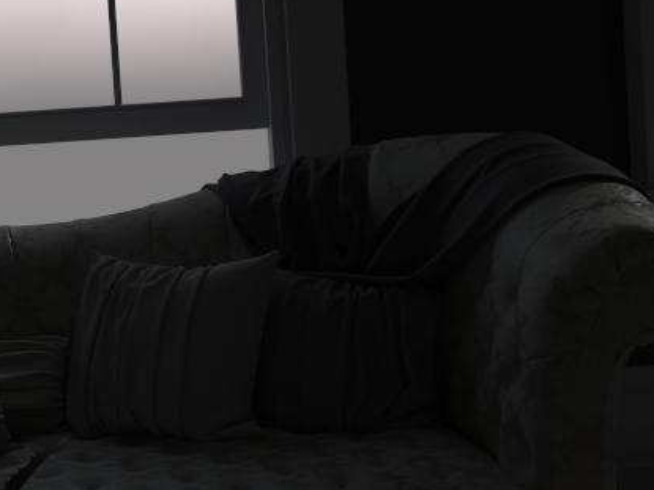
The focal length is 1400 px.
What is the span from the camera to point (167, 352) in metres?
3.36

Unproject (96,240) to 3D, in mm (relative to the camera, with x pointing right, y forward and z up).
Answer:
(-627, 3774, 12)

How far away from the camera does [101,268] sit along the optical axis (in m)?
3.58

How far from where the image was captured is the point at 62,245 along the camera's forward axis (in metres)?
3.76

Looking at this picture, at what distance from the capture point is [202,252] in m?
3.74

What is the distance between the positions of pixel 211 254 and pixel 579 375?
1.18m

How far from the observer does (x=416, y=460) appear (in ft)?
10.1

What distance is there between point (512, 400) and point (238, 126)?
162 centimetres

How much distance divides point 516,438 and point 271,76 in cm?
168

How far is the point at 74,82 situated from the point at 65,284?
86cm

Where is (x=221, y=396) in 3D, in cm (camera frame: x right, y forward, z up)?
(-25, 335, -36)

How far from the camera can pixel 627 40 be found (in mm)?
4607

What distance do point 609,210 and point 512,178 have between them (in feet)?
1.07

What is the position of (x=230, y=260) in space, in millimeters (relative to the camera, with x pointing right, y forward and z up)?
(-259, 3751, -42)

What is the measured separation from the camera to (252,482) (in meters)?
2.98

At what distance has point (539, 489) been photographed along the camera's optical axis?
9.68 ft

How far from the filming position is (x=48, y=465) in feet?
10.4

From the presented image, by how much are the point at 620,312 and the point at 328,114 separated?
64.0 inches
